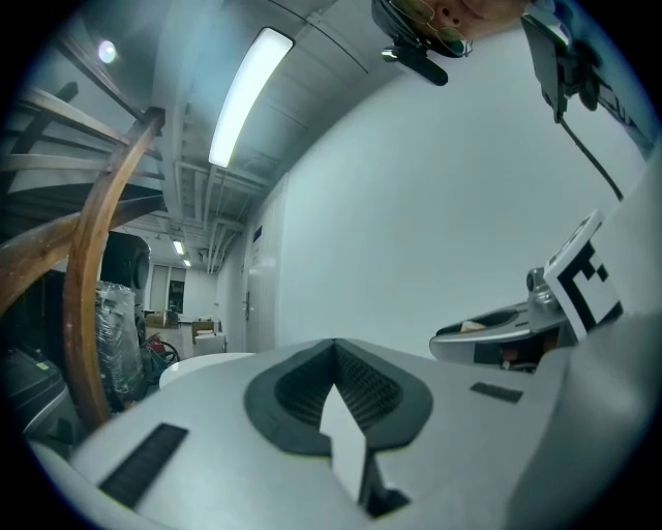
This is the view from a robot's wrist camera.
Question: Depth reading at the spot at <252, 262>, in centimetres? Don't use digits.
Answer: one hundred fifty-seven centimetres

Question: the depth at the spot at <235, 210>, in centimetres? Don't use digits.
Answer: two hundred fourteen centimetres

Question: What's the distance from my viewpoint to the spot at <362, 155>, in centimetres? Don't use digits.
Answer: sixty centimetres

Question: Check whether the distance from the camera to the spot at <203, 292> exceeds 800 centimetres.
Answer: no

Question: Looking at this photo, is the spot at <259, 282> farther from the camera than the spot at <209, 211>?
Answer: no

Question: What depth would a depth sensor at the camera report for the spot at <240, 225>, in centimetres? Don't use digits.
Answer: two hundred nineteen centimetres

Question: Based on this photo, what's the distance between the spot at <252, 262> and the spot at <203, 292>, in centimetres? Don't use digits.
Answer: three hundred forty-four centimetres

